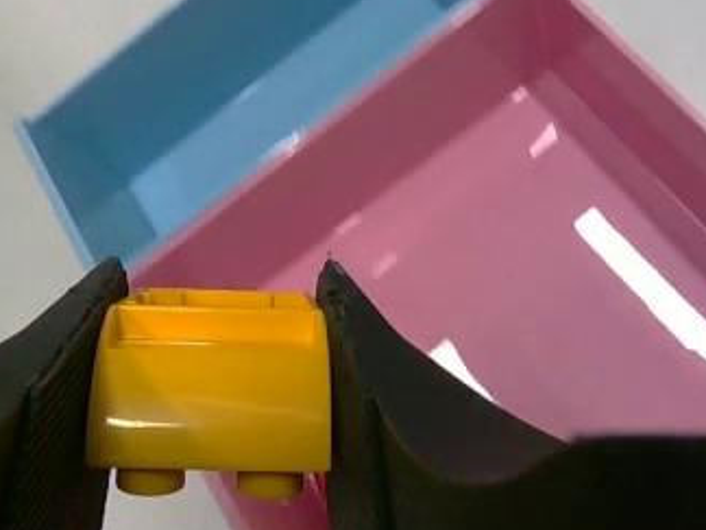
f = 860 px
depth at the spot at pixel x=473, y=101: 30.7 cm
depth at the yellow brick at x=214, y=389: 10.9 cm
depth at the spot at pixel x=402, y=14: 34.1 cm
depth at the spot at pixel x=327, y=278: 14.2 cm
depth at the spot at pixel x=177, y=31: 29.9 cm
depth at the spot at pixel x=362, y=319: 11.9 cm
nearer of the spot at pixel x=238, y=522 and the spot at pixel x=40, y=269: the spot at pixel x=238, y=522
